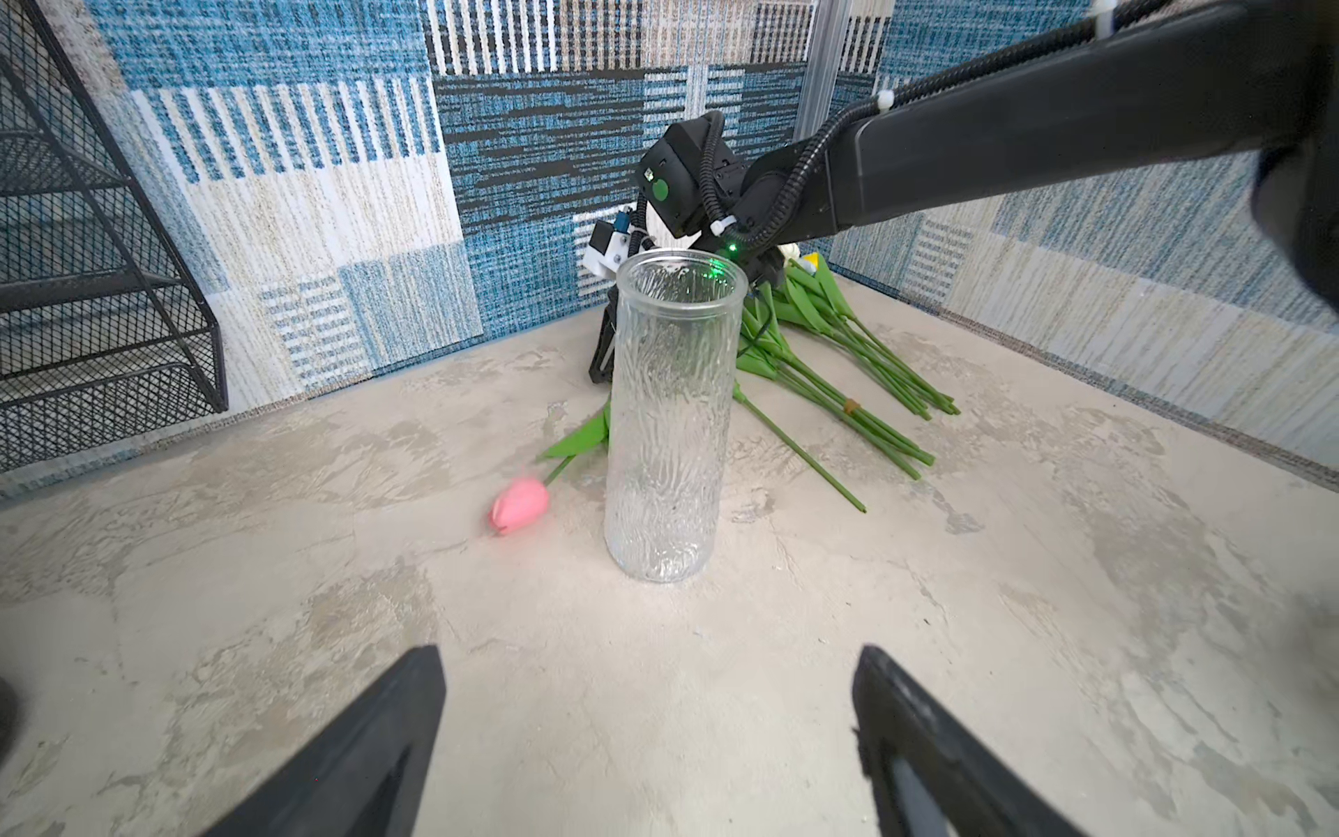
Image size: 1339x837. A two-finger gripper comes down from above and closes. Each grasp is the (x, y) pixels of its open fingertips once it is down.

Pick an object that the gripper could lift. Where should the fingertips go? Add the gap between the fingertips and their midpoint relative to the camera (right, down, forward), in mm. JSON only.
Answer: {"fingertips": [[474, 551], [557, 474]], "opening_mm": 88, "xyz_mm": [-99, 78, 371]}

